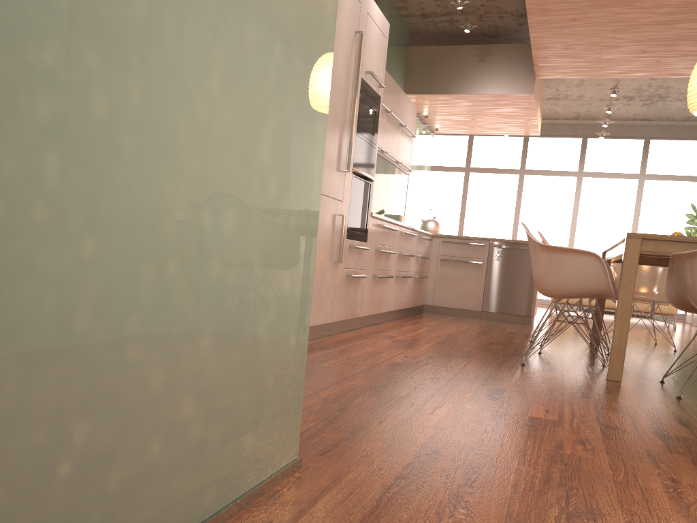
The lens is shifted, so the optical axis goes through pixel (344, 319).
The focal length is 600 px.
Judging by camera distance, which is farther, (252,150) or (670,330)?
(670,330)

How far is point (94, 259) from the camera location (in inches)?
30.2

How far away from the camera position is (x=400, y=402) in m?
2.31

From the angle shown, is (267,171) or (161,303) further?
(267,171)

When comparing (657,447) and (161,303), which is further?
(657,447)

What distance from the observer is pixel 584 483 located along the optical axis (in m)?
1.59

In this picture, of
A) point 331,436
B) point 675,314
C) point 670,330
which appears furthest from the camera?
point 675,314

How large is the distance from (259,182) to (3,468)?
26.6 inches

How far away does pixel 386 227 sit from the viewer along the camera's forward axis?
15.9 ft

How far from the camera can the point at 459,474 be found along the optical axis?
1.57 m

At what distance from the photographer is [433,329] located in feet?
16.7

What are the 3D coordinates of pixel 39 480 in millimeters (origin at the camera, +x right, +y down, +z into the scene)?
(-368, 194, 727)

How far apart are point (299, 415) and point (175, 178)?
74cm

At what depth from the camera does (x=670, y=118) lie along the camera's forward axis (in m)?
10.2

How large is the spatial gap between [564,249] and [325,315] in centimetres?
152

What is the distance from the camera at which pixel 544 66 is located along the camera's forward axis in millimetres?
6514

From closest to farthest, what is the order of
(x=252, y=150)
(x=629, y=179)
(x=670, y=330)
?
(x=252, y=150)
(x=670, y=330)
(x=629, y=179)

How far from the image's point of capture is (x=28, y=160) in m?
0.66

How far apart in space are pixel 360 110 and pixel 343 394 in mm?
2434

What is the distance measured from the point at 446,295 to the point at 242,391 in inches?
226

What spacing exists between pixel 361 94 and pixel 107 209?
3.58 m

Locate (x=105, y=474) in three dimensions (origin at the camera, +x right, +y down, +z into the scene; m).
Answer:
(-0.33, 0.22, 0.84)

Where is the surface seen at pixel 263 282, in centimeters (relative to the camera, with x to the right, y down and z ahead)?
(-16, -8, 121)
